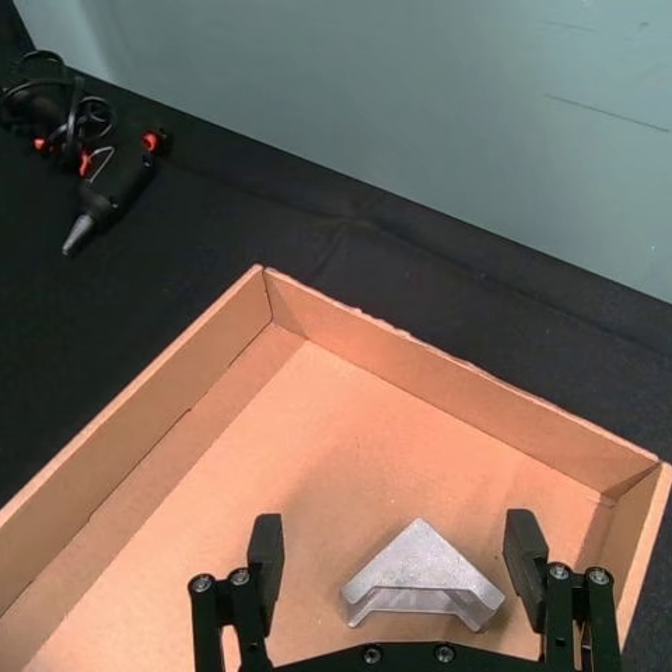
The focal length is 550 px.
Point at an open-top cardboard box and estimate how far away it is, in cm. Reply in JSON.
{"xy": [290, 405], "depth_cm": 26.6}
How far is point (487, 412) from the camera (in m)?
0.249
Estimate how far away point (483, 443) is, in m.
0.257
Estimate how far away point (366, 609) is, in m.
0.206
